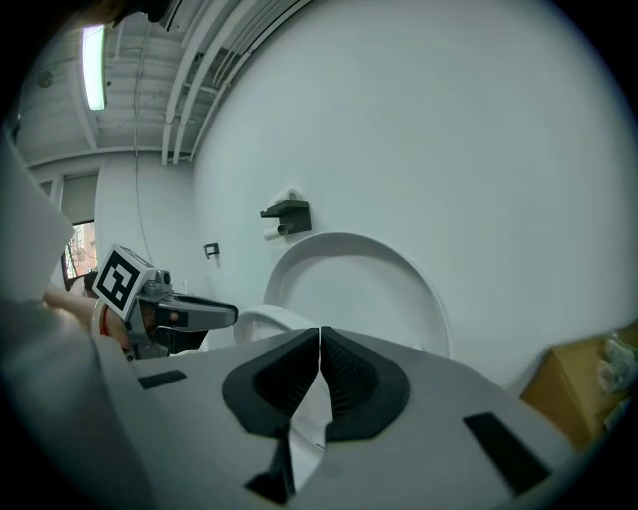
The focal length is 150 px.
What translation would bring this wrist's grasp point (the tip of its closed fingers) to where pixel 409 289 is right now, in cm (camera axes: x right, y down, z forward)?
(12.2, -0.8, 6.9)

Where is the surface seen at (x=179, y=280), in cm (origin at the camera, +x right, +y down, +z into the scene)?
(-196.4, 36.5, 165.8)

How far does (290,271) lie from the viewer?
305mm

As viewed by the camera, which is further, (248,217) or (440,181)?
(248,217)

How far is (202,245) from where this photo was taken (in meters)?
1.573

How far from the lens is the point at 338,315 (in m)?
0.242

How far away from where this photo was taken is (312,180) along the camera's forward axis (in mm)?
478

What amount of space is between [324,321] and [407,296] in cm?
14.9

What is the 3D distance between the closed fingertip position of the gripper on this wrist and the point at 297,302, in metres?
0.201

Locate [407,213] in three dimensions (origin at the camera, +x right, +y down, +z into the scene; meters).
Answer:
(0.207, -0.097, 0.323)

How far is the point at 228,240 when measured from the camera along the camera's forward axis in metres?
1.008

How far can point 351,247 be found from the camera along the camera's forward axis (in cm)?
22.3

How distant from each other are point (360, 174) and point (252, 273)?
2.501 feet

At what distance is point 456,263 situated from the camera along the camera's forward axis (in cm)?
27.0

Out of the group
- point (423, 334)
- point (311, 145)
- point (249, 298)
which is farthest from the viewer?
point (249, 298)

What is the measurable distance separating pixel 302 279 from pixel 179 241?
7.931ft

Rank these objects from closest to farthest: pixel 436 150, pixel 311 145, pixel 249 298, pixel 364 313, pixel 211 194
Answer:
pixel 364 313, pixel 436 150, pixel 311 145, pixel 249 298, pixel 211 194

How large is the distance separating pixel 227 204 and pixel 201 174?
1057 mm

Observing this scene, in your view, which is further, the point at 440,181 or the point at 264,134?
the point at 264,134

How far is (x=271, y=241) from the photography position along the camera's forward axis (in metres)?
0.673

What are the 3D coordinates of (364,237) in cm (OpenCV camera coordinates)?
(5.8, -2.2, 19.0)

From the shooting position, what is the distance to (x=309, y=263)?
0.282 metres

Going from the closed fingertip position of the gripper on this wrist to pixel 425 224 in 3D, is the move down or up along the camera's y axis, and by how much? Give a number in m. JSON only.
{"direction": "up", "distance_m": 0.121}

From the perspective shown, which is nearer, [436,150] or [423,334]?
[423,334]

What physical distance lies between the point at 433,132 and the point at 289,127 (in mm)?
518

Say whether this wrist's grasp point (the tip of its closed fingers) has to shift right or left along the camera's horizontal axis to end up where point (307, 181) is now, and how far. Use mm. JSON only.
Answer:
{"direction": "left", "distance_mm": 35}

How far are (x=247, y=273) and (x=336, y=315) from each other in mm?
800
